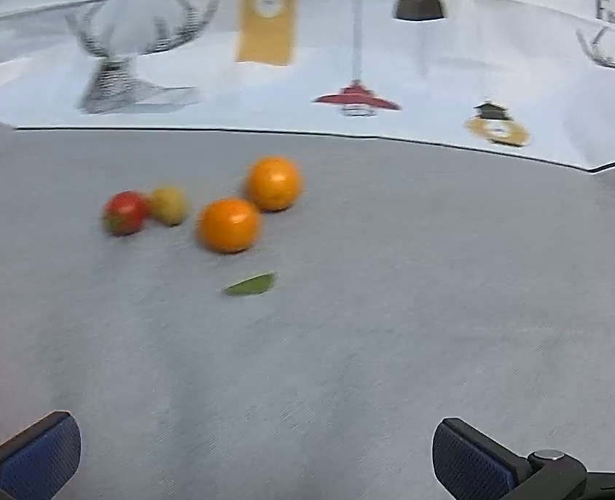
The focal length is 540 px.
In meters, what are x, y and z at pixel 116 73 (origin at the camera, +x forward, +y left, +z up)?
(0.529, 0.196, 0.188)

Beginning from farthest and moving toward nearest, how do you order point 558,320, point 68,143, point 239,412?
point 68,143, point 558,320, point 239,412

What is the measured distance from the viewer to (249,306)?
328 millimetres

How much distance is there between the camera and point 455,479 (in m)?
0.115

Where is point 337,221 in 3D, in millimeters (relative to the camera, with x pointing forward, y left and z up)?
(388, -21, 21)

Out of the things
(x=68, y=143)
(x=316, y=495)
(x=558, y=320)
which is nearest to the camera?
(x=316, y=495)

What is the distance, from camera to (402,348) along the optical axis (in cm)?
30.8

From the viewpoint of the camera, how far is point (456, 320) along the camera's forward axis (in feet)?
1.065

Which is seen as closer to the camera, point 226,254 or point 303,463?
point 303,463

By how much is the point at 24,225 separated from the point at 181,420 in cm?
21.5

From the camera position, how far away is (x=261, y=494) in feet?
0.783

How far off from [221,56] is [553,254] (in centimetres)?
38.7

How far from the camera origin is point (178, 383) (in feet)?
0.929

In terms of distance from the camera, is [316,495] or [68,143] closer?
[316,495]

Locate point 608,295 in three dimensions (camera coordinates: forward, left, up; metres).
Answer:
(0.345, -0.214, -0.028)

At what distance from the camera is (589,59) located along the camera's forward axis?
55.3cm

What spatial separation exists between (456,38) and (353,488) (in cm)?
48.6

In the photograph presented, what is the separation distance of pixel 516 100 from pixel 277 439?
1.433ft

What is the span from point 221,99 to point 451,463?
450 mm

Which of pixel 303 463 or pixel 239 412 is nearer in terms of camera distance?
pixel 303 463

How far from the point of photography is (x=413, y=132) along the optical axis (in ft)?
1.573

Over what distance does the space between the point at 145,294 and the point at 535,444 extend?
24.8 cm

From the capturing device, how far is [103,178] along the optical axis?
41.9 cm
